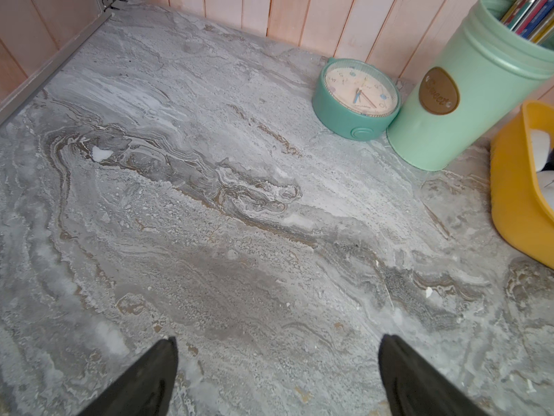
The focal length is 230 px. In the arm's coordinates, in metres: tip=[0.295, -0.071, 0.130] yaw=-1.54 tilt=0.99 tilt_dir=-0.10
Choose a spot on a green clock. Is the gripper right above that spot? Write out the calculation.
Green clock: pixel (357, 104)
Spot straight below the gripper: (252, 349)
Error right in the image ≈ 0.126 m
Error up in the image ≈ 0.273 m
Image right, in the arm's axes = (cos(yaw), sin(yaw)) = (cos(-1.54), sin(-1.54)) = (0.031, -1.000)
Image up, in the arm's axes = (-sin(yaw), cos(yaw)) = (1.000, 0.031)
Move = error right × image right + error up × image up = 0.126 × (0.031, -1.000) + 0.273 × (1.000, 0.031) = (0.277, -0.118) m
Goal = tip + move = (0.295, -0.071) + (0.277, -0.118) = (0.572, -0.189) m
Distance to move = √(0.277² + (-0.118)²) = 0.301 m
Lined up (within 0.02 m)? 0.301 ≥ 0.02, so no
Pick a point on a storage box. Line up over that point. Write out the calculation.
Storage box: pixel (527, 223)
Spot straight below the gripper: (252, 349)
Error right in the image ≈ 0.311 m
Error up in the image ≈ 0.118 m
Image right, in the arm's axes = (cos(yaw), sin(yaw)) = (cos(-1.54), sin(-1.54)) = (0.031, -1.000)
Image up, in the arm's axes = (-sin(yaw), cos(yaw)) = (1.000, 0.031)
Move = error right × image right + error up × image up = 0.311 × (0.031, -1.000) + 0.118 × (1.000, 0.031) = (0.128, -0.307) m
Goal = tip + move = (0.295, -0.071) + (0.128, -0.307) = (0.423, -0.378) m
Distance to move = √(0.128² + (-0.307)²) = 0.333 m
Lined up to begin with (within 0.02 m)? 0.333 ≥ 0.02, so no
